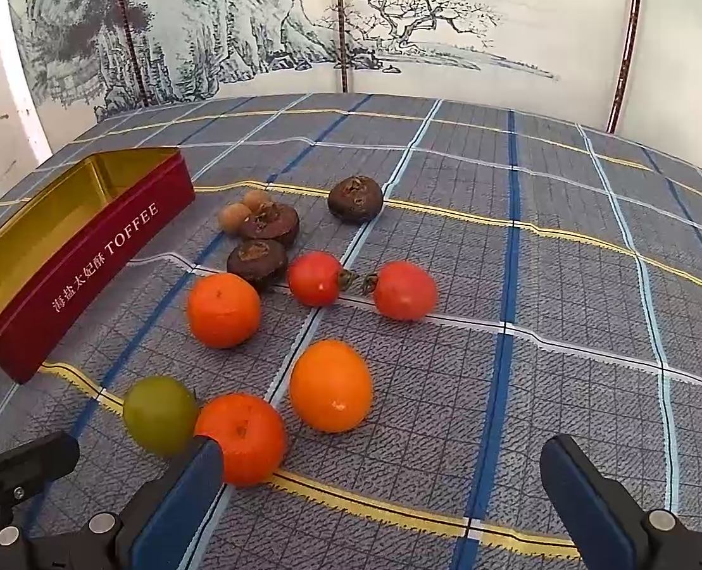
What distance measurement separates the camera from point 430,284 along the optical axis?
20.3cm

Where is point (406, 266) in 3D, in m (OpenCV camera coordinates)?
(0.030, -0.010, 0.207)

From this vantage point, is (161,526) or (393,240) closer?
(161,526)

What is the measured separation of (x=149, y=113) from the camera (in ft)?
2.150

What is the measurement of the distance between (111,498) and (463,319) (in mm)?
212

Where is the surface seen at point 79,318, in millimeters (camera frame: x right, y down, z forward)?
(-204, 19, 239)

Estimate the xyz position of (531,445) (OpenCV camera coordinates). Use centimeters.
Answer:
(8.2, 7.2, 15.3)

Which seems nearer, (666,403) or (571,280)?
(666,403)

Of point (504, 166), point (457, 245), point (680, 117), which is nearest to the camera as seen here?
point (457, 245)

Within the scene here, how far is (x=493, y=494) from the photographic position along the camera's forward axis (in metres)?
0.137

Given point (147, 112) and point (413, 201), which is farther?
point (147, 112)

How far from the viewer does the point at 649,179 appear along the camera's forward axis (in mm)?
351

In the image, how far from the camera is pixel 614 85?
483 millimetres

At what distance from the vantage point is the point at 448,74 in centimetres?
59.9

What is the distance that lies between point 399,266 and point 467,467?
10.9 centimetres

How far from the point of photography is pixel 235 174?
36.5 centimetres

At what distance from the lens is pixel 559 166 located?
0.357 metres

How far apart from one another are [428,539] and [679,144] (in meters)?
0.740

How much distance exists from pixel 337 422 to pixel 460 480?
5.8 centimetres

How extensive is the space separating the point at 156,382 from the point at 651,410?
0.251 metres

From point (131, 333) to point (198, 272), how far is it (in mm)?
64

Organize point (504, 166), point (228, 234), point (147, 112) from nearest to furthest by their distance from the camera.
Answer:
point (228, 234) → point (504, 166) → point (147, 112)

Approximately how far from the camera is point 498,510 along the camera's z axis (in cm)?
13.2
